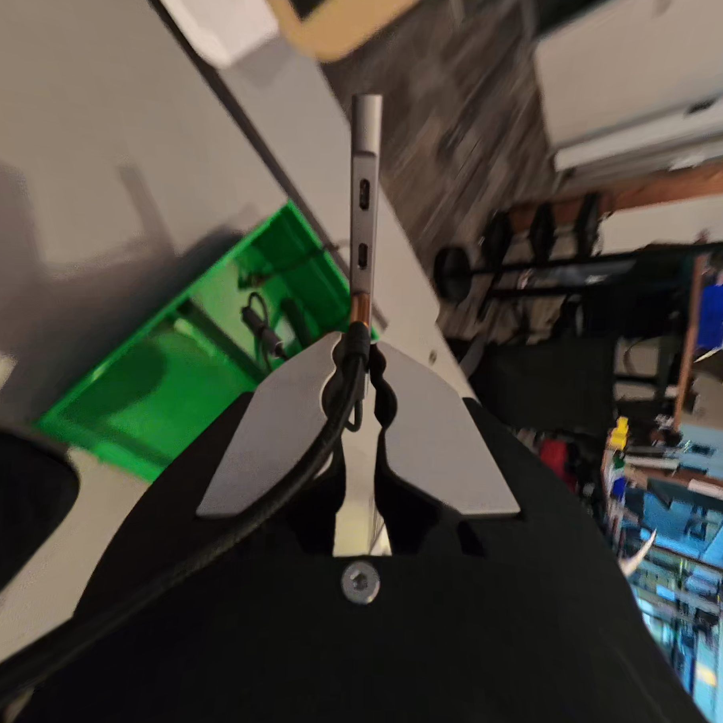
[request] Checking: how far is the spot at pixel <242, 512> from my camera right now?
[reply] 0.065m
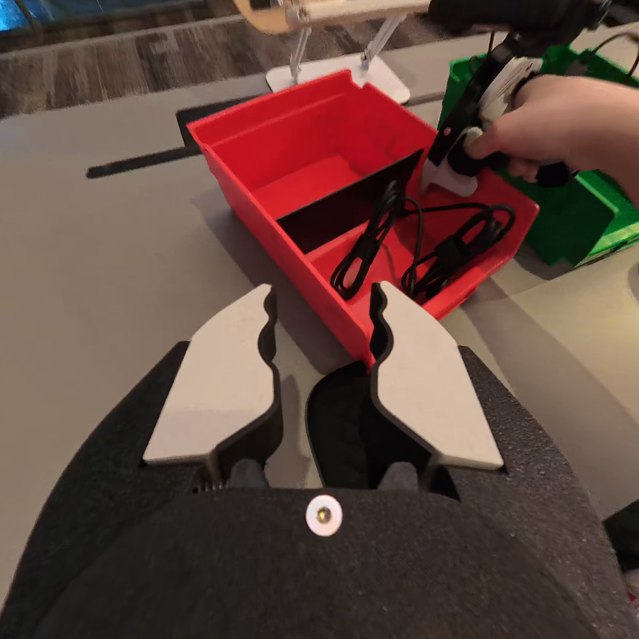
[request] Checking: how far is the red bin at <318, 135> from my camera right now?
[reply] 0.391m
